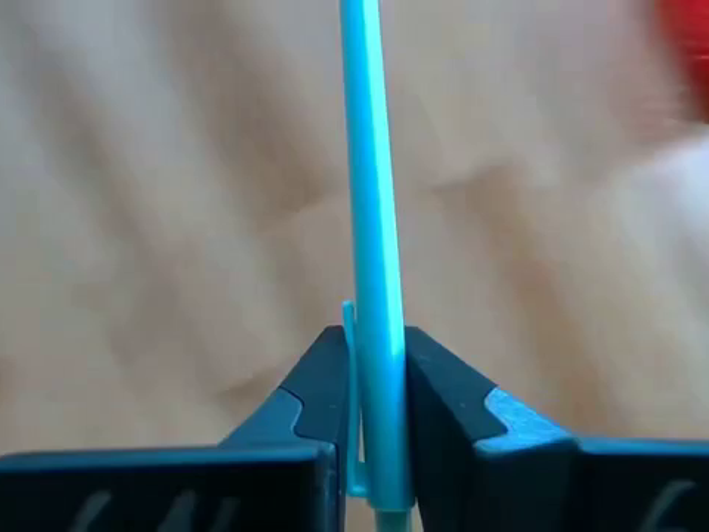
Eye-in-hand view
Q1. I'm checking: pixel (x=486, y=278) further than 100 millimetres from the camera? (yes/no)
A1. Yes.

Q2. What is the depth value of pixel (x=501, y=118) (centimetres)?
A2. 21.4 centimetres.

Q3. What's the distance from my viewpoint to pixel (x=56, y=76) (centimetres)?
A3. 16.5 centimetres.

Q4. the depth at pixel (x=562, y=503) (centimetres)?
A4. 4.3 centimetres.

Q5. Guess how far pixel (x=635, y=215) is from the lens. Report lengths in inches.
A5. 9.2 inches.

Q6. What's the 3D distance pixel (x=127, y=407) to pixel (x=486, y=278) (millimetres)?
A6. 154 millimetres.

